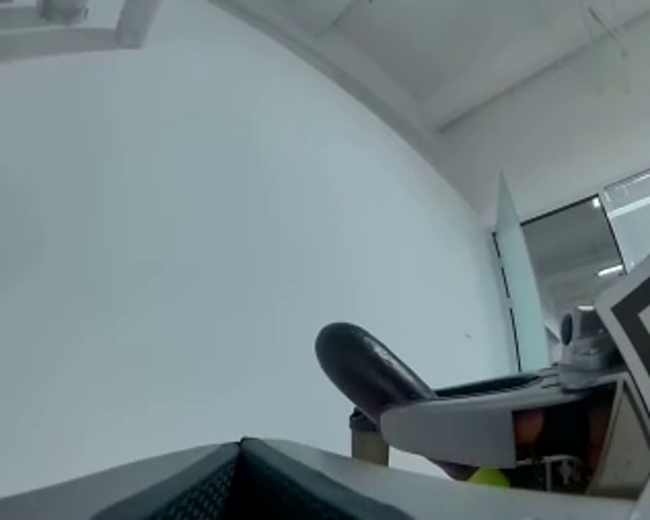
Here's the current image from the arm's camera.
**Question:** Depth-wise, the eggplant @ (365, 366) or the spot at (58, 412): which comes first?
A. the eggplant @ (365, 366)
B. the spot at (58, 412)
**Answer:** A

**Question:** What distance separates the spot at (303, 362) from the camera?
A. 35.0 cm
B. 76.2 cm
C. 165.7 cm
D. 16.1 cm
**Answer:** B

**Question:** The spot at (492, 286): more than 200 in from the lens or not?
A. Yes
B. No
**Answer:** B

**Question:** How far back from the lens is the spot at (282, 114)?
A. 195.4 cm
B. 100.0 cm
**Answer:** B

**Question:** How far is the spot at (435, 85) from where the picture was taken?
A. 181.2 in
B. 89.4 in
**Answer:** B

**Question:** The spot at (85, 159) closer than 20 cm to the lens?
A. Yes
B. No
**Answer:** B

